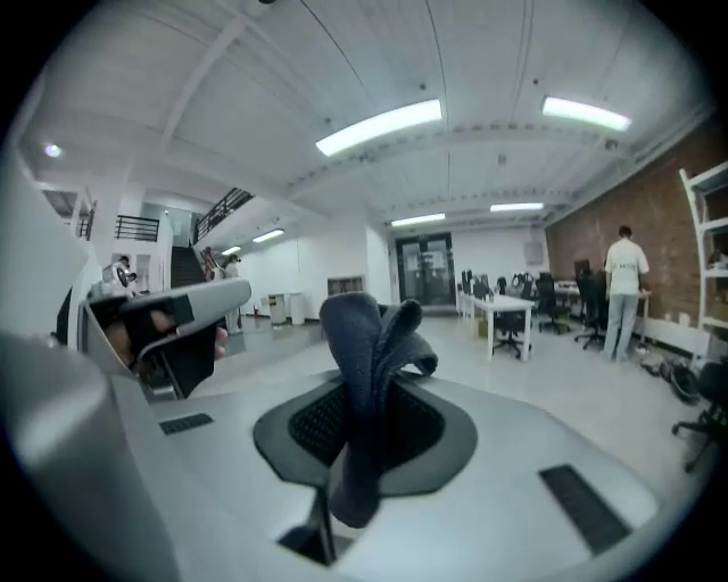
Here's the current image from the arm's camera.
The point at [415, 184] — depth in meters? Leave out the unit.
2.84
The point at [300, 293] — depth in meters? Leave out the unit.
3.80
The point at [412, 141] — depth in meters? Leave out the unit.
1.74
